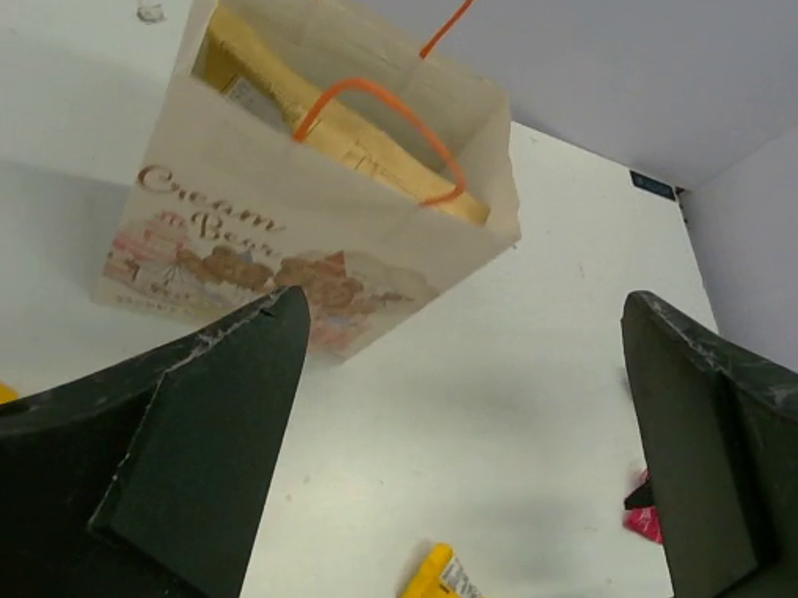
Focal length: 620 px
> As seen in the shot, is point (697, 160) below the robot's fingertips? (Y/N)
N.
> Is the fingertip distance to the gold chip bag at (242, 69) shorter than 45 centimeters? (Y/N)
Y
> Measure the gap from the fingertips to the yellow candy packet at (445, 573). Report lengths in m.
It's 0.44 meters.
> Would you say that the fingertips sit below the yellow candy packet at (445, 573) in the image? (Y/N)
N.
